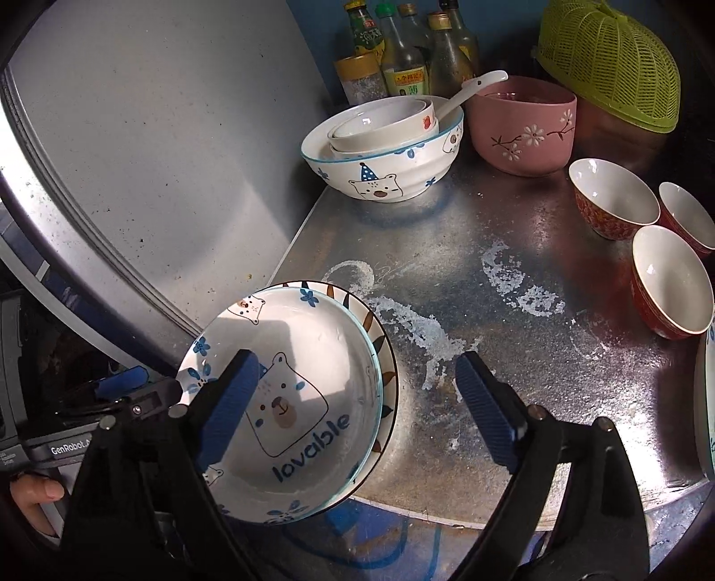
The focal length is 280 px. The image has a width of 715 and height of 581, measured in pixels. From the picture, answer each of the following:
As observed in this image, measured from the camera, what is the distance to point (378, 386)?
0.147 metres

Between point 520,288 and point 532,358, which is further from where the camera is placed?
point 520,288

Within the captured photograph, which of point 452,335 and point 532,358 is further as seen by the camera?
point 452,335

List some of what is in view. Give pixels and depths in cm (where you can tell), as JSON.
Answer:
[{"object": "green colander", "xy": [612, 63]}, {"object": "large bear bowl", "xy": [387, 157], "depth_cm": 22.4}, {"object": "white bear-print plate", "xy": [291, 402], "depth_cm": 18.9}, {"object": "metal counter", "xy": [492, 313], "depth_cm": 19.9}, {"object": "spoon", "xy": [474, 90], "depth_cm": 22.3}, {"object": "pink bowl", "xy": [523, 125], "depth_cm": 21.4}]

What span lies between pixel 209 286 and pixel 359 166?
21.5cm

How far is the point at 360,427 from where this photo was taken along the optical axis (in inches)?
6.13

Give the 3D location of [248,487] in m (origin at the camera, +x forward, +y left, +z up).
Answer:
(0.145, 0.075, -0.145)

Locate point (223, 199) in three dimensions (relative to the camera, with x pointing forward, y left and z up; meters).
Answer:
(0.297, 0.157, 0.102)

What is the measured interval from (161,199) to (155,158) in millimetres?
45

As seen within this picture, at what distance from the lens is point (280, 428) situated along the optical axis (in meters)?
0.178

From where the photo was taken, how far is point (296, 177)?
0.412 meters

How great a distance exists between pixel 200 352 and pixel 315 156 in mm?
251

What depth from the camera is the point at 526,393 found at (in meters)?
0.153

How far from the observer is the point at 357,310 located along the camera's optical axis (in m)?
0.209

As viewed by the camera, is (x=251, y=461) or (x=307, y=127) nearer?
(x=251, y=461)

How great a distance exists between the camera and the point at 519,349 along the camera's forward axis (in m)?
0.174

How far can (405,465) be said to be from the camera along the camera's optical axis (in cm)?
15.4

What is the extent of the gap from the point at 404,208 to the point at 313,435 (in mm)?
255
